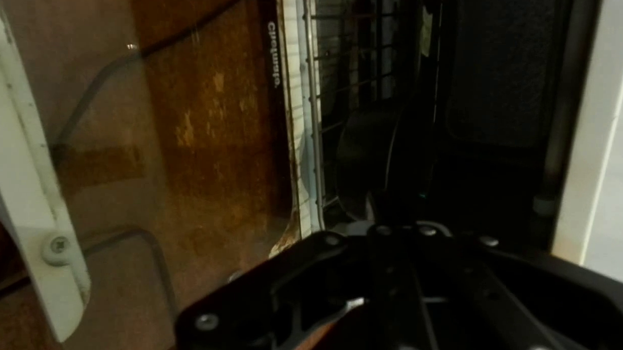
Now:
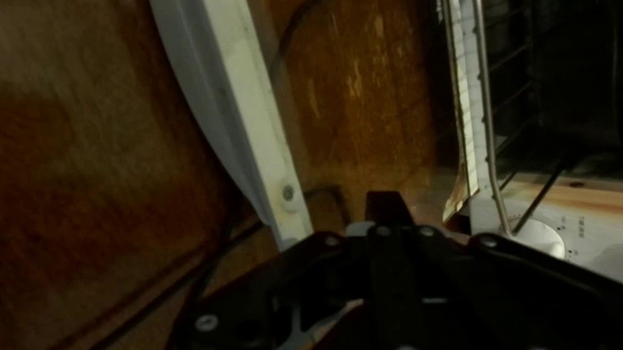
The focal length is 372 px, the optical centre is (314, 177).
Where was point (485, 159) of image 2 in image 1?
[309, 215]
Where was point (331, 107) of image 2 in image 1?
[152, 156]
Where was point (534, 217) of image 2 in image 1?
hidden
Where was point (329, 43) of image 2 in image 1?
[155, 95]
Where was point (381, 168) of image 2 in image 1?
[210, 214]
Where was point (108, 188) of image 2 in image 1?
out of view
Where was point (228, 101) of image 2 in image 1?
out of view
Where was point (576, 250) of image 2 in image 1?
hidden
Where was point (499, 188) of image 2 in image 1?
hidden
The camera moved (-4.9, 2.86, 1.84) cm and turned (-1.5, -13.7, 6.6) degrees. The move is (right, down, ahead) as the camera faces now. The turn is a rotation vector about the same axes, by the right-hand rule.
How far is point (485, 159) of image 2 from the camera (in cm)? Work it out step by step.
In image 1: (309, 215)
Lens distortion: small
With the camera's turn undone = (309, 215) rotated by (1.5, 13.7, -6.6) degrees = (403, 201)
Parallax in x = 403 − 485 = -82 px
Pixels from centre = 403 − 314 = 89 px
Depth = (focal length × move right − pixels from centre × move ahead) / parallax = (372 × (-4.9) − 89 × 1.84) / (-82) = (-1822.8 − 163.76) / (-82) = -1986.56 / (-82) = 24.2 cm
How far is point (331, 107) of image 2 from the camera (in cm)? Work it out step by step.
In image 1: (152, 156)
Lens distortion: small
With the camera's turn undone = (152, 156) rotated by (1.5, 13.7, -6.6) degrees = (247, 161)
Parallax in x = 247 − 331 = -84 px
Pixels from centre = 247 − 314 = -67 px
Depth = (focal length × move right − pixels from centre × move ahead) / parallax = (372 × (-4.9) − (-67) × 1.84) / (-84) = (-1822.8 − (-123.28)) / (-84) = -1699.52 / (-84) = 20.2 cm
